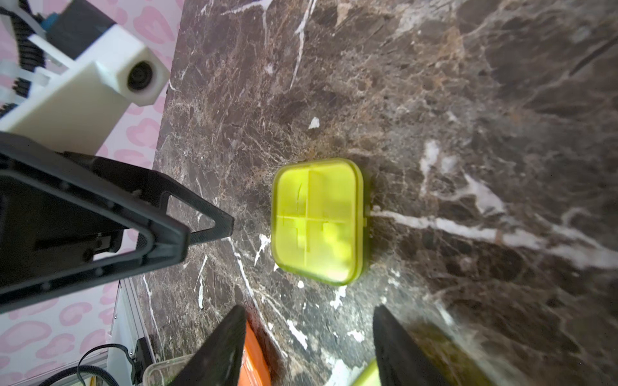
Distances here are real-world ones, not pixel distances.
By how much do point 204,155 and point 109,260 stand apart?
7.74 inches

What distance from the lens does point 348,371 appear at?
13.6 cm

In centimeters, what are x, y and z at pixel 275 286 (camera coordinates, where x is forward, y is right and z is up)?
(18.3, -2.6, -7.3)

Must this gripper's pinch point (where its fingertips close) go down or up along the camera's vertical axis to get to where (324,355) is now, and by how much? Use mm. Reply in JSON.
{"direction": "down", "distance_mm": 53}

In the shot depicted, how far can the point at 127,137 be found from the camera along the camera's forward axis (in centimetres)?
44.5

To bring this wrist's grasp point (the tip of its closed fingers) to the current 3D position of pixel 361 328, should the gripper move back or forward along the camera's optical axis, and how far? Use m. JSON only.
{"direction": "forward", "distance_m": 0.038}

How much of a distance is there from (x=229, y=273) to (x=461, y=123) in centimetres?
22.9

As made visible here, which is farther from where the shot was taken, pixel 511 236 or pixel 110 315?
pixel 110 315

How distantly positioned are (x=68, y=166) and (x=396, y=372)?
0.468 feet

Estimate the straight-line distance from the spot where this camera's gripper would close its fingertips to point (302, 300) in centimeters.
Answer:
7.3

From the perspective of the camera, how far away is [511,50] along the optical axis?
96mm

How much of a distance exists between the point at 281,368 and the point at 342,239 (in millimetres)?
126

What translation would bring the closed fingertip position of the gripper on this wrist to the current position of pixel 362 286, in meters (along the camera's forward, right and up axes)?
(0.039, 0.034, -0.003)

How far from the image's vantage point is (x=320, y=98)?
0.163 m

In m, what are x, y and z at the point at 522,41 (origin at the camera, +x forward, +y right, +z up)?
(0.094, 0.094, 0.062)

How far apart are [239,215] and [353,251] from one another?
14.3 centimetres

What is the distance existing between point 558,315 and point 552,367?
0.019 meters

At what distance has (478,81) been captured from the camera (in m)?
0.103

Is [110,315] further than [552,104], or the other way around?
[110,315]

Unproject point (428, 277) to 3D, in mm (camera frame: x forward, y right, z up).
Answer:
(111, 63, -40)

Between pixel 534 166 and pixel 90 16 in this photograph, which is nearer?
pixel 534 166

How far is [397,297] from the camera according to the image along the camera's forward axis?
121 mm

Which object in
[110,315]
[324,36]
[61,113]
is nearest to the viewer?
[61,113]

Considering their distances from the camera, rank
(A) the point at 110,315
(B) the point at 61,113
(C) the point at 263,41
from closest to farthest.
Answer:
(B) the point at 61,113 < (C) the point at 263,41 < (A) the point at 110,315

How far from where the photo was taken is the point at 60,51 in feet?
0.372

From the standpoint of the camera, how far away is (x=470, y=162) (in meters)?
0.103

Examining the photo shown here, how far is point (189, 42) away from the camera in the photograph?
33.8 cm
